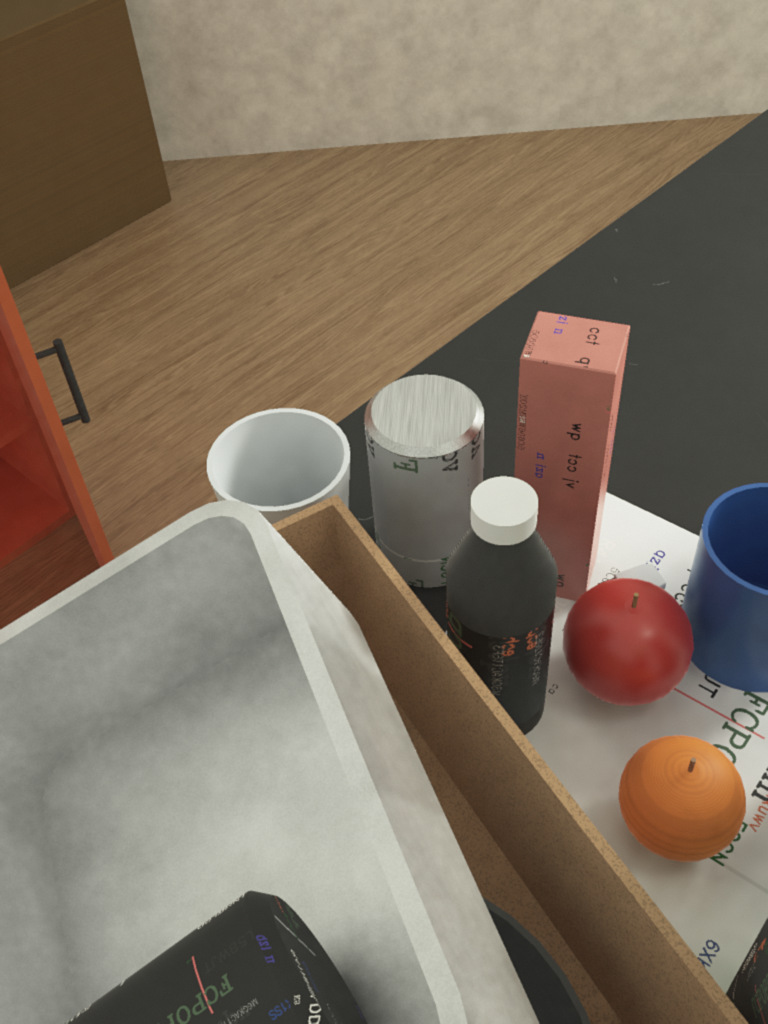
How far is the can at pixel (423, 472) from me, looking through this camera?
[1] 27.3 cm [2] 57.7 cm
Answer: 2
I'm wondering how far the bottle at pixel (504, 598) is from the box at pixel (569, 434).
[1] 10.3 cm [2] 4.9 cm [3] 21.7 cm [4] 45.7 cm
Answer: 1
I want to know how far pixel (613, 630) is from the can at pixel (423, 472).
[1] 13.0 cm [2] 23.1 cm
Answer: 1
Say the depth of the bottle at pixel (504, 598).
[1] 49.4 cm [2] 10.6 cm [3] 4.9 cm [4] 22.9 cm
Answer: 1
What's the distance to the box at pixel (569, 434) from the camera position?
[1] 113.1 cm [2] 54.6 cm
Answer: 2
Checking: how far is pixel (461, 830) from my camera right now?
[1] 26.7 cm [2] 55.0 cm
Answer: 2
